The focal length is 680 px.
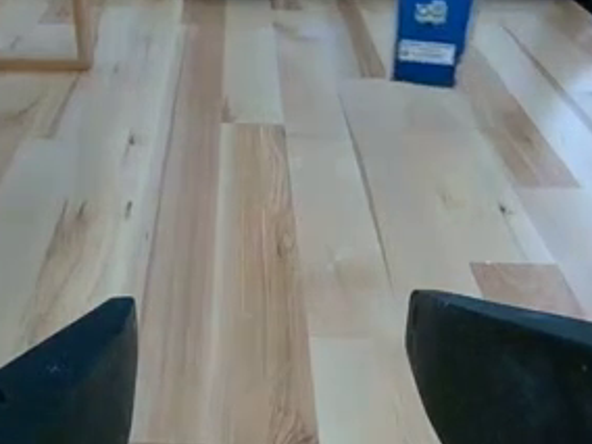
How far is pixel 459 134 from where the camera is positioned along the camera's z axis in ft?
1.705

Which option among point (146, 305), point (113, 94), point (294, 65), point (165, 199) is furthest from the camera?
point (294, 65)

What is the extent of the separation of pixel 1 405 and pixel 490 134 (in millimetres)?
496

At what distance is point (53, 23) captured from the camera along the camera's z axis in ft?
2.084

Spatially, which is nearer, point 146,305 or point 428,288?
point 146,305

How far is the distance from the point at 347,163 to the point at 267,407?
220 mm

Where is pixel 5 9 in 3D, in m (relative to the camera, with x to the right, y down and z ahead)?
(-0.301, -0.220, 0.660)

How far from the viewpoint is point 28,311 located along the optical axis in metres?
0.326

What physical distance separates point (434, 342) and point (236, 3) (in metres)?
0.697

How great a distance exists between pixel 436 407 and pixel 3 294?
0.952 feet

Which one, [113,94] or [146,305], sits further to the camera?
[113,94]

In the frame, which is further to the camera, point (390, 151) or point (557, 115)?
point (557, 115)

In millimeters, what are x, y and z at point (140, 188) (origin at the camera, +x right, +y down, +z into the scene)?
(-101, -22, 428)

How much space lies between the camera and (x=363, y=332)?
1.112ft

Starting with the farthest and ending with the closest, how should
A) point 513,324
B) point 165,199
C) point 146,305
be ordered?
point 165,199, point 146,305, point 513,324

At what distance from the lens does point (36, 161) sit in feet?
1.459

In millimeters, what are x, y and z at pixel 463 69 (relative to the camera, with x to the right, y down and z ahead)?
(145, -135, 617)

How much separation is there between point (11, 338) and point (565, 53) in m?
0.569

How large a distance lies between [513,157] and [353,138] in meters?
0.112

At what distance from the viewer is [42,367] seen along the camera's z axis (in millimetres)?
75

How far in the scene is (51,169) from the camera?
43.9 centimetres

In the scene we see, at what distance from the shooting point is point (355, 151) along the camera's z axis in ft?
1.612

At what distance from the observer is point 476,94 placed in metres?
0.577
